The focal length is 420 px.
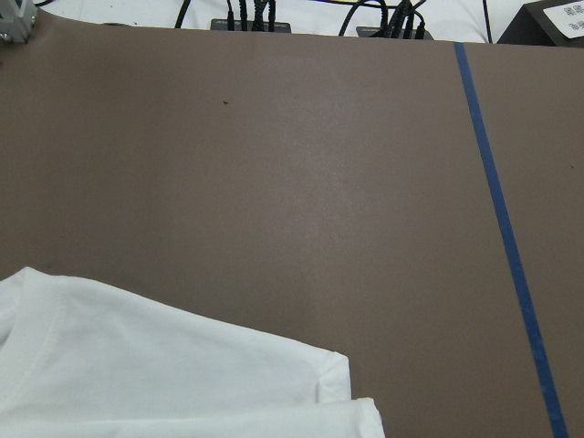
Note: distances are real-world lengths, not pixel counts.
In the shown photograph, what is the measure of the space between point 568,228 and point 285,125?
23.7 cm

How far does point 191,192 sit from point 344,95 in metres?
0.155

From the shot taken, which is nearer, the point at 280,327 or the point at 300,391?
the point at 300,391

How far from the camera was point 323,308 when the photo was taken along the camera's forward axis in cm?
28.0

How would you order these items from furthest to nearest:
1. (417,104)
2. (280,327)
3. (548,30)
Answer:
1. (548,30)
2. (417,104)
3. (280,327)

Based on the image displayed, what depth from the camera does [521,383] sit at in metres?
0.276

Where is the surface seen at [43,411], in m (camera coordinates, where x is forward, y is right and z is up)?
(0.236, -0.141, -0.110)

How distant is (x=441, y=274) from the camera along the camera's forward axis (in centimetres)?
30.1

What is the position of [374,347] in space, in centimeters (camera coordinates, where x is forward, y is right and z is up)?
(27.5, 5.3, -8.4)

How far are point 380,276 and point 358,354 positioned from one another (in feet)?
0.183

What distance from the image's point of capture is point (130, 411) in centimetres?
24.0

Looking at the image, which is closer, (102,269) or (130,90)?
(102,269)

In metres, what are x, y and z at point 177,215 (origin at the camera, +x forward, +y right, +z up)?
(0.296, -0.081, 0.001)

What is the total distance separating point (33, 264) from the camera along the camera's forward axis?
272 mm

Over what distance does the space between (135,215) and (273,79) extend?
16.1cm

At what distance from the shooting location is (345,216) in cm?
31.0

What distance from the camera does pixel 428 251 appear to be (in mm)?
307

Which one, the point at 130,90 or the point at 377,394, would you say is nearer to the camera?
the point at 377,394

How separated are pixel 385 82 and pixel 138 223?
23.7 centimetres

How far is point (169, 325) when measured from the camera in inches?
10.35

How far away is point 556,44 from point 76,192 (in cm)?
50.9

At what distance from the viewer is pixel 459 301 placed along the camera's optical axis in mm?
295

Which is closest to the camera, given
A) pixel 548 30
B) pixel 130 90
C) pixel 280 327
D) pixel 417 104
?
pixel 280 327
